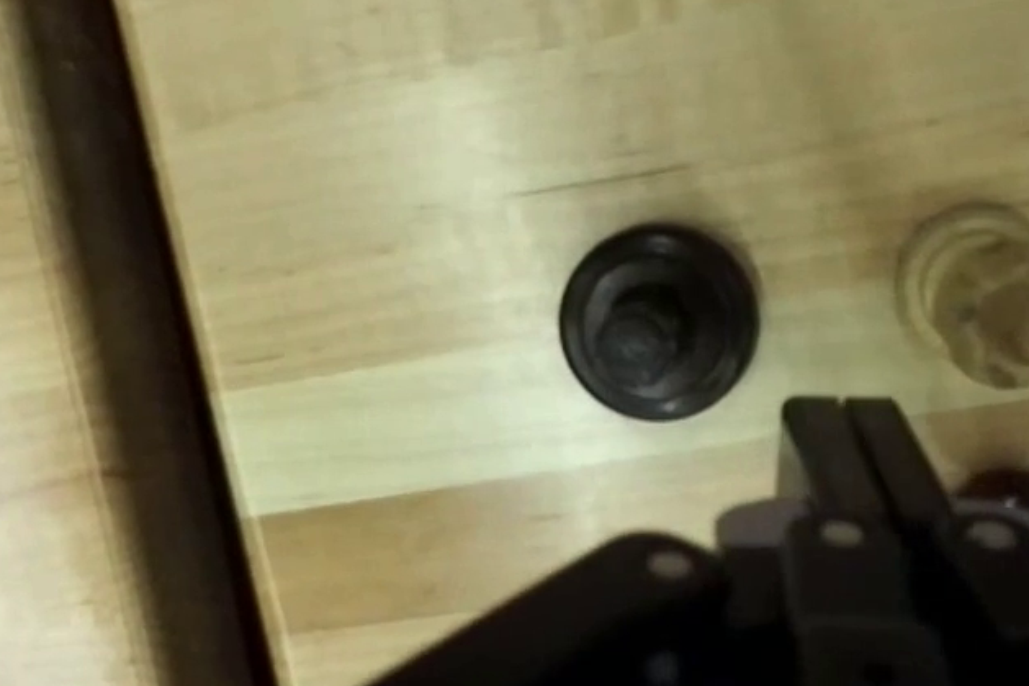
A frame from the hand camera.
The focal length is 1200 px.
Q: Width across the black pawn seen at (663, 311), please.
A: Approx. 0.035 m
